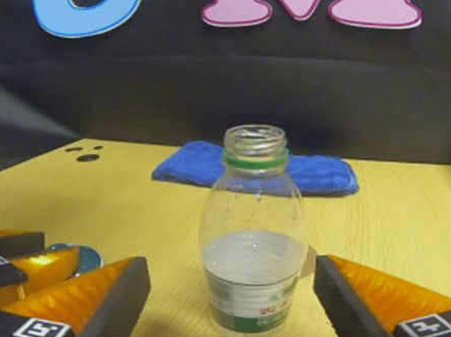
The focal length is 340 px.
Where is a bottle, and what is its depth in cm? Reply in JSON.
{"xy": [252, 221], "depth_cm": 19.9}
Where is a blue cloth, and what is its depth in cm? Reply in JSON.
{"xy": [337, 180], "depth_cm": 52.6}
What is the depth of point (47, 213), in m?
0.510
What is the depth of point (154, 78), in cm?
69.0
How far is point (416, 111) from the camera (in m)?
0.573
